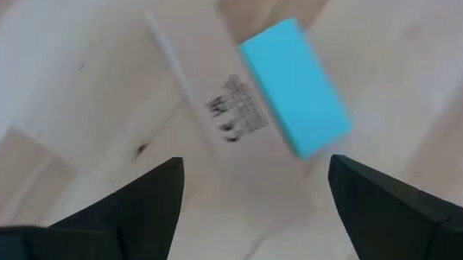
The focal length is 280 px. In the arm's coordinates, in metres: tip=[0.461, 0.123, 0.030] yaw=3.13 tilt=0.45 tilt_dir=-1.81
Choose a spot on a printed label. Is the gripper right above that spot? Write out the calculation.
Printed label: pixel (245, 107)
Going straight down, the gripper lands at: (243, 163)
Offset right in the picture ≈ 0.001 m
Offset up in the picture ≈ 0.028 m
Picture right, in the arm's axes = (cos(yaw), sin(yaw)) = (cos(3.13), sin(3.13)) = (-1.000, 0.012)
Picture up, in the arm's axes = (-sin(yaw), cos(yaw)) = (-0.012, -1.000)
Move = offset right × picture right + offset up × picture up = 0.001 × (-1.000, 0.012) + 0.028 × (-0.012, -1.000) = (-0.001, -0.028) m
New position = tip + move = (0.461, 0.123) + (-0.001, -0.028) = (0.460, 0.095) m
Distance to move = √((-0.001)² + (-0.028)²) = 0.028 m
Lined up (within 0.02 m)? 0.028 ≥ 0.02, so no
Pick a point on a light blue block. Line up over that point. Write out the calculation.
Light blue block: pixel (296, 89)
Going straight down, the gripper lands at: (243, 163)
Offset right in the picture ≈ 0.024 m
Offset up in the picture ≈ 0.035 m
Picture right, in the arm's axes = (cos(yaw), sin(yaw)) = (cos(3.13), sin(3.13)) = (-1.000, 0.012)
Picture up, in the arm's axes = (-sin(yaw), cos(yaw)) = (-0.012, -1.000)
Move = offset right × picture right + offset up × picture up = 0.024 × (-1.000, 0.012) + 0.035 × (-0.012, -1.000) = (-0.024, -0.035) m
New position = tip + move = (0.461, 0.123) + (-0.024, -0.035) = (0.437, 0.088) m
Distance to move = √((-0.024)² + (-0.035)²) = 0.042 m
Lined up already (within 0.02 m)? 0.042 ≥ 0.02, so no
